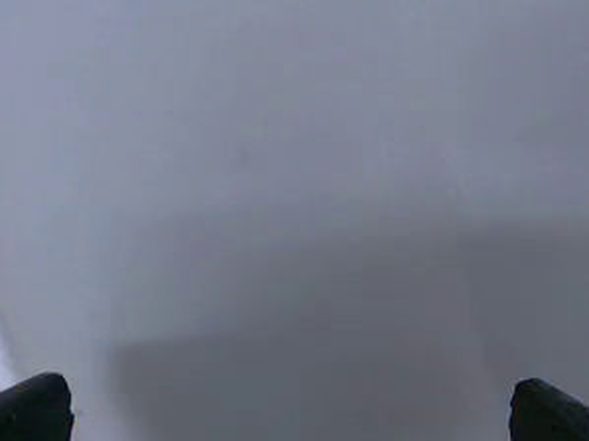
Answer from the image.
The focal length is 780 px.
Prompt: What is the direct line distance between the surface at x=505, y=12 and the surface at x=40, y=2? (Unit: inches) Tell me briefly.
Response: Close to 6.0 in.

Prompt: Say whether the surface at x=276, y=144 is located less than 20 in from the camera that shot this.
Response: yep

Prompt: Find the distance between the surface at x=276, y=144 and the surface at x=578, y=140. (Unit: inches) Tell me briefly.
Response: I'd say 3.9 in.

Prompt: Give the depth of the surface at x=505, y=12 relative to the camera. (Unit: inches) Tell me briefly.
Response: About 10.1 in.

Prompt: distance from camera to the surface at x=406, y=276? (Unit: inches) Tell me briefly.
Response: Maybe 10.1 in.

Prompt: How far away from the viewer does the surface at x=578, y=140 sit? (Unit: inches) Tell me briefly.
Response: 9.9 in or so.

Prompt: How far into the scene is the surface at x=162, y=219, counting from the camera? (Unit: inches) Tell me briefly.
Response: The depth is 10.3 in.

Prompt: Compute the depth of the surface at x=363, y=347 in camera coordinates. (Unit: inches) Tell me briefly.
Response: Approximately 10.1 in.

